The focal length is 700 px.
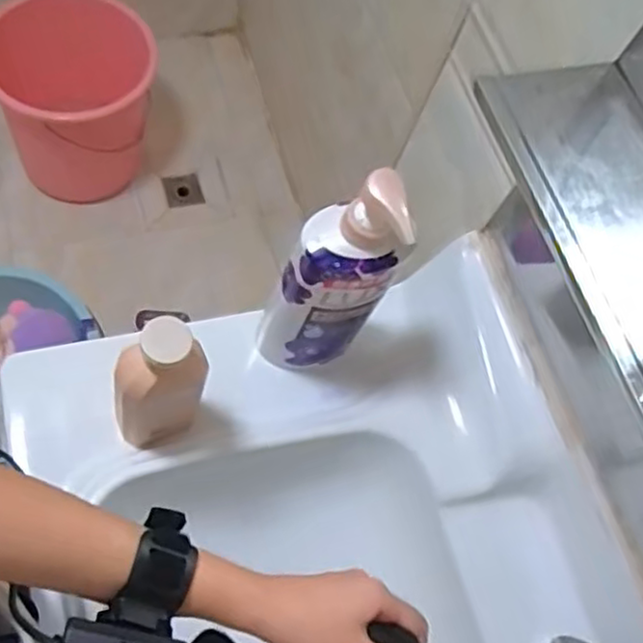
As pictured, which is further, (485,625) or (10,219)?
(10,219)

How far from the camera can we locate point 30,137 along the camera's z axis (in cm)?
124.7

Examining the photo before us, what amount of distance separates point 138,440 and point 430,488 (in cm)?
26.5

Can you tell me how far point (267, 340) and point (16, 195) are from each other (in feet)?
3.535

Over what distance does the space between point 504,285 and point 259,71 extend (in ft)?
4.515

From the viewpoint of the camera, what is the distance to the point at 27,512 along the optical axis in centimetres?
36.1

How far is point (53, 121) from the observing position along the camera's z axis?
1.222 metres

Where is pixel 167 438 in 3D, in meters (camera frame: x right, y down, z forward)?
(-0.141, 0.106, 0.617)

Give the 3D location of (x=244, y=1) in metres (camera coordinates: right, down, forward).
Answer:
(-0.196, -0.772, 1.716)

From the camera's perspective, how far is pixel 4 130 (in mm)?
1475

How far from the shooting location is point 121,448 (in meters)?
0.613

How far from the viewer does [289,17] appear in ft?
5.528

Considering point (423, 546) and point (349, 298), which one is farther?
point (423, 546)

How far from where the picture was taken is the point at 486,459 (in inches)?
25.25

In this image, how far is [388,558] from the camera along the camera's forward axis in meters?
0.656

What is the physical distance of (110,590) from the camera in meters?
0.382

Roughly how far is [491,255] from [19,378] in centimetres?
45.4

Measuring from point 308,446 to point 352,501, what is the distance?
7.0cm

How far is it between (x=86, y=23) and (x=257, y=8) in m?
0.510

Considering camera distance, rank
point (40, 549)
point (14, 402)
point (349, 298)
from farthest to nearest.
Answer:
point (14, 402), point (349, 298), point (40, 549)

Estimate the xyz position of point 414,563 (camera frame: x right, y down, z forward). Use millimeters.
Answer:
(80, 221, 652)

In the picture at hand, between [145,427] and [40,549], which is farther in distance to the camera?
[145,427]

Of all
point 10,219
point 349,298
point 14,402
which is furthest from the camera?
point 10,219
